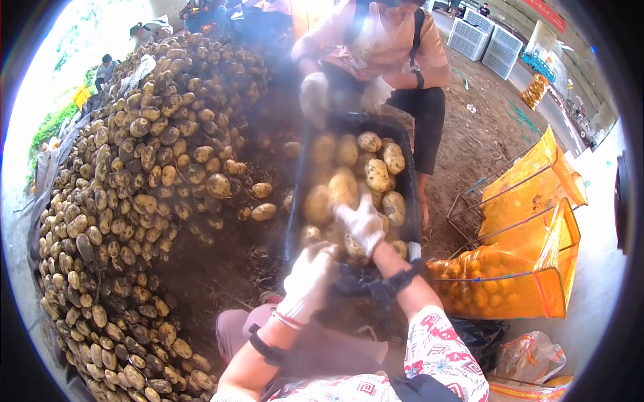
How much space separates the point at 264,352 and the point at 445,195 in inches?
35.72

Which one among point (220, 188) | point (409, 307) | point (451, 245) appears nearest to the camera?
point (409, 307)

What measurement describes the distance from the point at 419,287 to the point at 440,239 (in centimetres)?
59.7

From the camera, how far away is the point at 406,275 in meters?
0.357

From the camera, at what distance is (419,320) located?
0.927 ft

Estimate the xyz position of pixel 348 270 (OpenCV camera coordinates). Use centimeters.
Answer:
(7.9, 16.5, 48.9)

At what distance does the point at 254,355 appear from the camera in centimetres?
25.2

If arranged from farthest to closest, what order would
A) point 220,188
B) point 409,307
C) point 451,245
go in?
point 451,245
point 220,188
point 409,307

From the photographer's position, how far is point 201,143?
2.435ft

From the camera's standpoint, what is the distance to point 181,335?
578 millimetres

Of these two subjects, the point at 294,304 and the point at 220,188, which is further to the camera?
the point at 220,188

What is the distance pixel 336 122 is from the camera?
0.667 m

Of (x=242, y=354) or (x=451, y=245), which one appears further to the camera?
(x=451, y=245)

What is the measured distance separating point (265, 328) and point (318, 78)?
58.4cm

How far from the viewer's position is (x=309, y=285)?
30.8 cm

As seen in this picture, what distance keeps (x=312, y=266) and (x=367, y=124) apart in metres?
0.537

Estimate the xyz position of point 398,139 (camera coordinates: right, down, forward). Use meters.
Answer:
(0.304, -0.239, 0.705)

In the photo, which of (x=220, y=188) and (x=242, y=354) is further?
(x=220, y=188)

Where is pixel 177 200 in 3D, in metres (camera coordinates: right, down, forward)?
(-0.566, -0.012, 0.704)

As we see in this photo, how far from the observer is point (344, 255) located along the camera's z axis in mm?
522

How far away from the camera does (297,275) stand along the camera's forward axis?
33.4 centimetres

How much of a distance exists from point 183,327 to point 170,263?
0.918 feet

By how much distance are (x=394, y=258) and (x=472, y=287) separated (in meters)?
0.388
